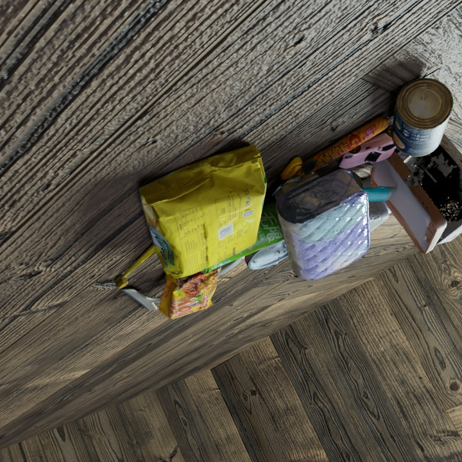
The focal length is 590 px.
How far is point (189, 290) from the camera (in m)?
1.097
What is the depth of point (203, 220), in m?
0.758
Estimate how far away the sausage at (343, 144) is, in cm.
86.6
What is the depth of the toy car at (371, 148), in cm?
93.0
